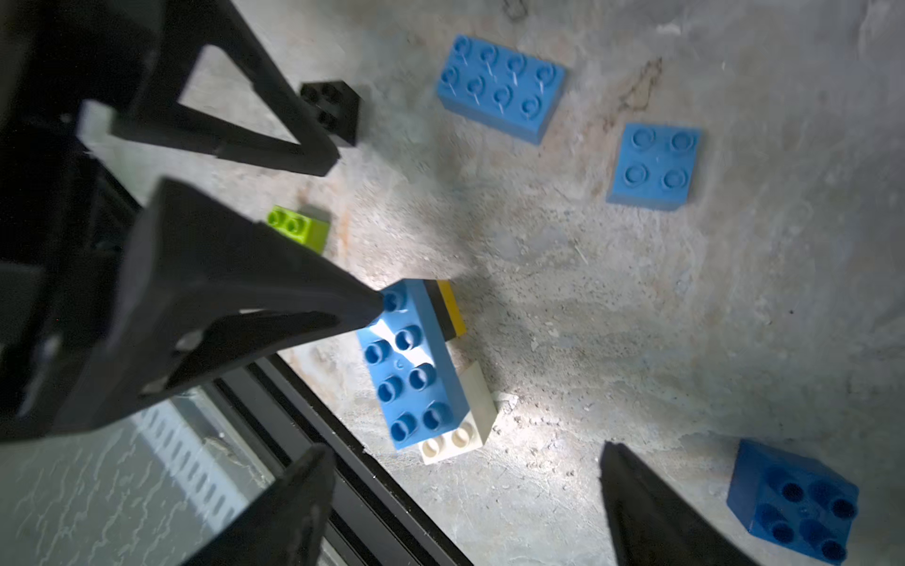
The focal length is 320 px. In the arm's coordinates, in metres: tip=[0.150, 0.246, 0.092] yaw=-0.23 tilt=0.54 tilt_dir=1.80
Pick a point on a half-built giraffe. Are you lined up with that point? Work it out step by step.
Half-built giraffe: pixel (415, 362)
Spot straight below the gripper: (502, 378)
Gap right in the picture ~ -0.031 m
Gap up in the picture ~ 0.017 m
Picture right, in the arm's axes = (cos(yaw), sin(yaw)) = (cos(-0.23), sin(-0.23)) = (0.974, -0.228)
Picture up, in the arm's axes = (-sin(yaw), cos(yaw)) = (0.228, 0.974)
Move = gap right * picture right + gap up * picture up = -0.031 * (0.974, -0.228) + 0.017 * (0.228, 0.974) = (-0.026, 0.024) m
New position = tip + move = (0.150, 0.246) + (-0.026, 0.024) = (0.124, 0.270) m
Distance to move = sqrt((-0.026)**2 + 0.024**2) = 0.035 m
Lined up (within 0.02 m)? 0.035 >= 0.02, so no
